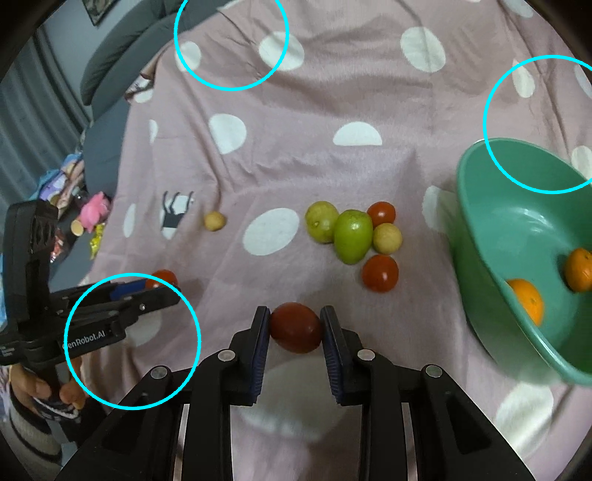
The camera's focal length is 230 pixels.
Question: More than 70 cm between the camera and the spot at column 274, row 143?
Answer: No

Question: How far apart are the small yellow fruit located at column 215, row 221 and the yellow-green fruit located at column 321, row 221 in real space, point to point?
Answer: 15.2 cm

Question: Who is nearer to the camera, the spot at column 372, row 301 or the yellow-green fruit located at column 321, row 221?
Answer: The spot at column 372, row 301

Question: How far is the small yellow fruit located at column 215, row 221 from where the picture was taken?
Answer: 28.0 cm

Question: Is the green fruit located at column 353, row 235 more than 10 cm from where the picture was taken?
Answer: Yes

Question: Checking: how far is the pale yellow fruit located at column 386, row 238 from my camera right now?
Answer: 17.1 cm

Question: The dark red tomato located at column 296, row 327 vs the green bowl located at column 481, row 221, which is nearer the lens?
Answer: The dark red tomato

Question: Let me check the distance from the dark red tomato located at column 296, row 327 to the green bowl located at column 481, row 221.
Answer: 18.7 cm

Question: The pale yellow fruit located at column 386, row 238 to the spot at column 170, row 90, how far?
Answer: 43.8 cm

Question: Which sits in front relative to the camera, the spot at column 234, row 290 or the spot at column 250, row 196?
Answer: The spot at column 234, row 290

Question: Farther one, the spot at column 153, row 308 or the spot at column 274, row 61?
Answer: The spot at column 274, row 61

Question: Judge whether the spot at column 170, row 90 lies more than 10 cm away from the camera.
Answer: Yes

